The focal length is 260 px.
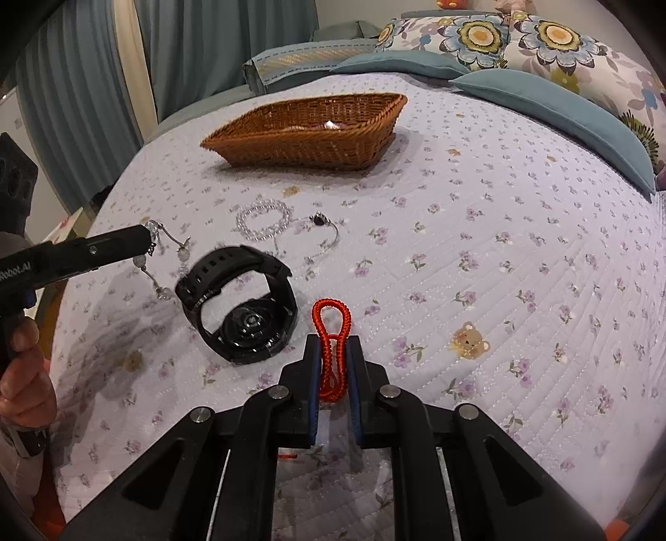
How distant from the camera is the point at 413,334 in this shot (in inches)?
5.41

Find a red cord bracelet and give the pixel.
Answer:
[332,333]

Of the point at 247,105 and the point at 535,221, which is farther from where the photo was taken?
the point at 247,105

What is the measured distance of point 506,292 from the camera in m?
0.14

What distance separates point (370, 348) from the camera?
13.7cm

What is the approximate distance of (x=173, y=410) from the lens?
118 mm

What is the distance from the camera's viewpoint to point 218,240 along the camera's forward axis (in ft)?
0.75

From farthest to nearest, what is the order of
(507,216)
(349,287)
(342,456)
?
1. (507,216)
2. (349,287)
3. (342,456)

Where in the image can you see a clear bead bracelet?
(262, 219)

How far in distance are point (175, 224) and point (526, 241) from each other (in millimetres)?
364

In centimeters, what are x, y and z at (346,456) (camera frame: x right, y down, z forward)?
(0.7, 8.4, 9.8)

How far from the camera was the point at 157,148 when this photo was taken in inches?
24.09

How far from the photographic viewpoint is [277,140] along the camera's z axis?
10.05 inches

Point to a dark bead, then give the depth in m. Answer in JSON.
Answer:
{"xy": [319, 220], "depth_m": 0.224}

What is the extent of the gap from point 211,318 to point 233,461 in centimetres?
13.3

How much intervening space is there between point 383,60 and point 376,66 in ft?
0.19

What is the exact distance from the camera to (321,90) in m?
0.71

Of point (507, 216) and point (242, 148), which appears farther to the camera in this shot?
point (242, 148)

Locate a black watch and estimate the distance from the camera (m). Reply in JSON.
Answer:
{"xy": [239, 306], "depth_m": 0.159}

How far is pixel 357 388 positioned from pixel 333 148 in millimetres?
244

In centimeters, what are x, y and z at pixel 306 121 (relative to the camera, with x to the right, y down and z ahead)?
(-4.4, -27.7, 39.5)
